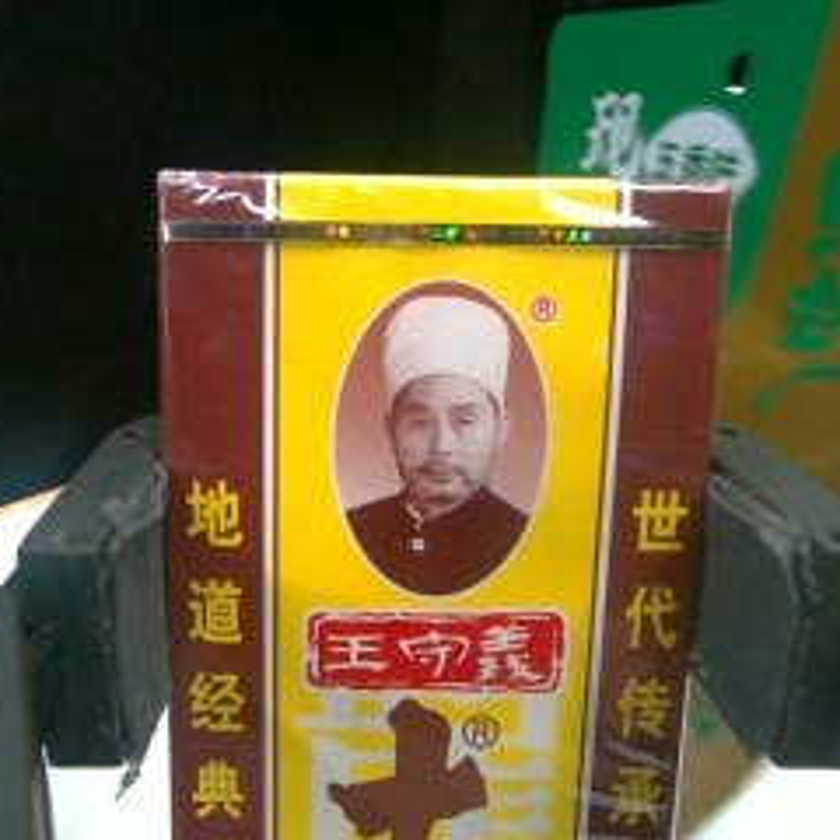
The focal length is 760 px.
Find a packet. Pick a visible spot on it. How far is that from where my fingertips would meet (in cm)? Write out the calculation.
Where the fingertips would meet: at (412, 463), depth ≈ 11.2 cm
Packet: at (442, 334), depth ≈ 8.0 cm
Ahead = object depth - fingertip depth = 8.0 - 11.2 = -3.2 cm
Right of the fingertips ≈ 0.1 cm
Down from the fingertips ≈ -1.5 cm
Total distance = √(ahead² + right² + down²) = √((-3.2)² + 0.1² + (-1.5)²) = 3.5 cm
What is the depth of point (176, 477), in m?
0.082
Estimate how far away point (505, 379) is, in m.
0.081
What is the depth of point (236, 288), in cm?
7.9
